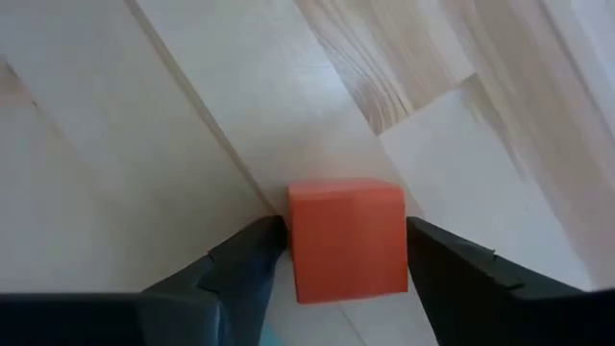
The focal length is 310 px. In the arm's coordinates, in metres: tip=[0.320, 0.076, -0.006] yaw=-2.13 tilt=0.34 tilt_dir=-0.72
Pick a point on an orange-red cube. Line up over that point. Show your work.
Orange-red cube: pixel (346, 240)
Spot straight below the gripper: (341, 228)
Gap right in the image ≈ -0.002 m
Gap up in the image ≈ 0.002 m
Image right, in the arm's axes = (cos(yaw), sin(yaw)) = (cos(-2.13), sin(-2.13)) = (-0.531, -0.848)
Image up, in the arm's axes = (-sin(yaw), cos(yaw)) = (0.848, -0.531)
Move = gap right × image right + gap up × image up = -0.002 × (-0.531, -0.848) + 0.002 × (0.848, -0.531) = (0.003, 0.001) m
Target = tip + move = (0.320, 0.076) + (0.003, 0.001) = (0.323, 0.077) m
Distance to move = √(0.003² + 0.001²) = 0.003 m
Already lined up (within 0.02 m)? 0.003 < 0.02, so yes
